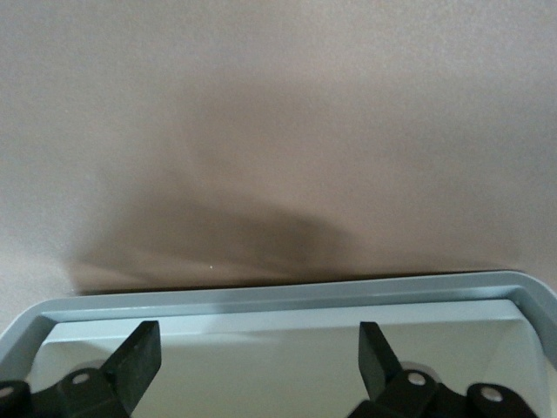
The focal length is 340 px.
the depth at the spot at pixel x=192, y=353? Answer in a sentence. From the lens, the spot at pixel x=192, y=353 is about 182 millimeters away.
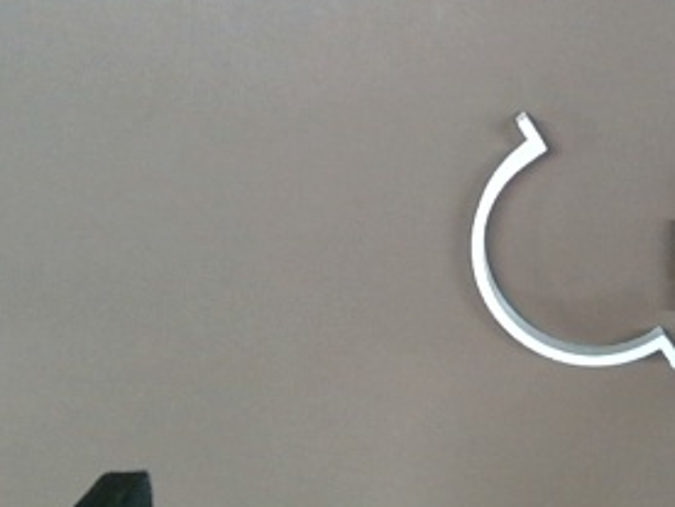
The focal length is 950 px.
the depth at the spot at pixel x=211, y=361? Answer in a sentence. From the lens, the spot at pixel x=211, y=361 is about 710 millimeters away.
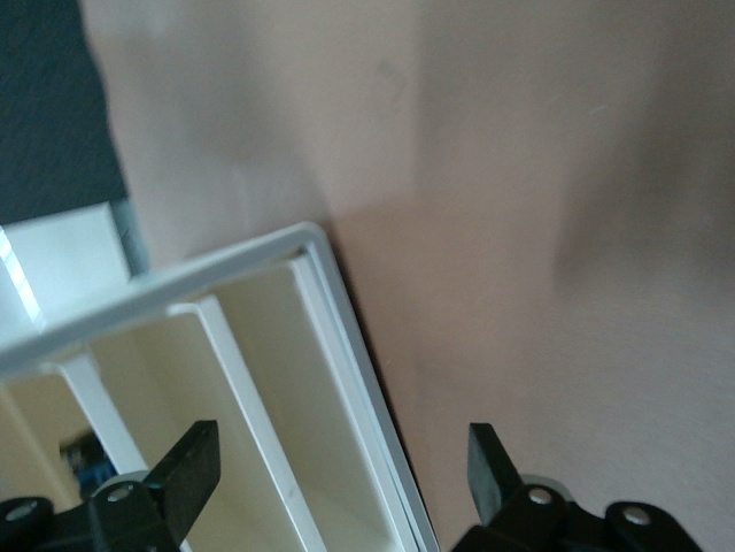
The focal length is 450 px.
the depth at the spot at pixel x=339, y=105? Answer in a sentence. From the lens, the spot at pixel x=339, y=105 is about 247 millimeters away.
